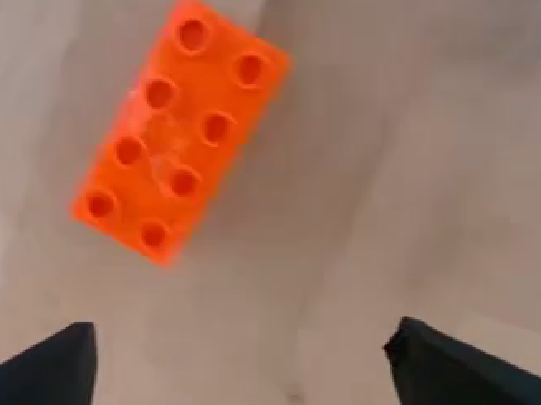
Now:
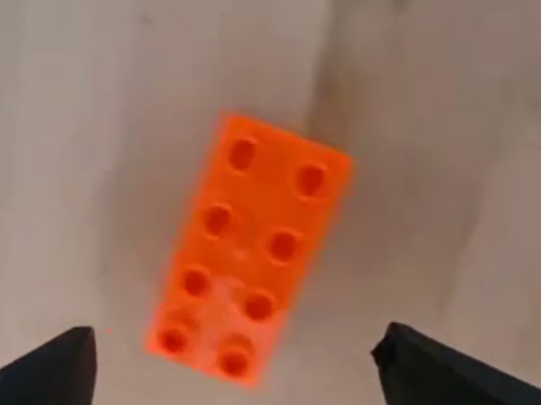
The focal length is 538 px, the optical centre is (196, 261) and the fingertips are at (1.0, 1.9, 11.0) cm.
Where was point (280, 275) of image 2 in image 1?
[210, 155]
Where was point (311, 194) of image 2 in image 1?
[250, 84]
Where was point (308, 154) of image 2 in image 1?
[253, 45]
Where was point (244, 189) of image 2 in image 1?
[188, 68]
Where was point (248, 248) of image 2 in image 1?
[184, 125]
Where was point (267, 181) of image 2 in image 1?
[211, 63]
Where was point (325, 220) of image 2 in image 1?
[258, 112]
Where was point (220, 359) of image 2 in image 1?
[141, 230]
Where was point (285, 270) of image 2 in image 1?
[215, 151]
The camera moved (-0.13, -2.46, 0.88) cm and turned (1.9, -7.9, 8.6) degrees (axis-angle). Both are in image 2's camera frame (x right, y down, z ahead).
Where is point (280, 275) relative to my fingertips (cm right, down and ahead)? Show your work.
Match in image 1: (210, 155)
Lens distortion: small
Corrected for the turn = (210, 155) rotated by (-1.9, 7.9, -8.6) degrees = (270, 166)
Shift in y = 166 - 275 = -109 px
Pixels from centre = 166 - 261 = -95 px
Depth = (focal length * move down - pixels from centre * move ahead) / shift = (538 * (-2.46) - (-95) * 0.88) / (-109) = (-1323.48 - (-83.6)) / (-109) = -1239.88 / (-109) = 11.4 cm
Right of the camera = (x - centre x) * depth / focal length = (280 - 196) * 11.4 / 538 = 1.8 cm
Down from the camera = (y - centre y) * depth / focal length = (275 - 261) * 11.4 / 538 = 0.3 cm
Offset = (right, down, depth) - fingertips = (1.8, 0.3, 11.4) - (1.0, 1.9, 11.0) = (0.8, -1.6, 0.4) cm
Between the fingers? maybe
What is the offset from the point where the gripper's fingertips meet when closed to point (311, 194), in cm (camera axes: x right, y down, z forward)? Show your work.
Match in image 1: (250, 84)
Lens distortion: small
Corrected for the turn = (250, 84) rotated by (-1.9, 7.9, -8.6) degrees = (299, 88)
Shift in y = 88 - 194 = -106 px
Pixels from centre = 88 - 261 = -173 px
Depth = (focal length * move down - pixels from centre * move ahead) / shift = (538 * (-2.46) - (-173) * 0.88) / (-106) = (-1323.48 - (-152.24)) / (-106) = -1171.24 / (-106) = 11.0 cm
Right of the camera = (x - centre x) * depth / focal length = (311 - 196) * 11.0 / 538 = 2.4 cm
Down from the camera = (y - centre y) * depth / focal length = (194 - 261) * 11.0 / 538 = -1.4 cm
Offset = (right, down, depth) - fingertips = (2.4, -1.4, 11.0) - (1.0, 1.9, 11.0) = (1.4, -3.3, 0.0) cm
Between the fingers? no
